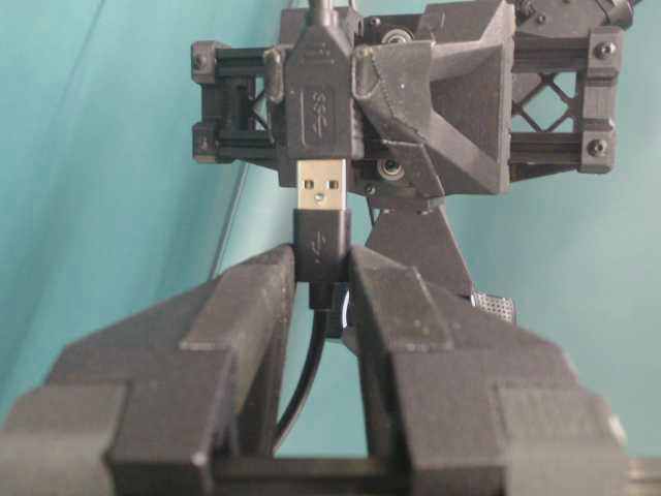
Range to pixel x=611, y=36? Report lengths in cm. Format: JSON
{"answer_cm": 12.1}
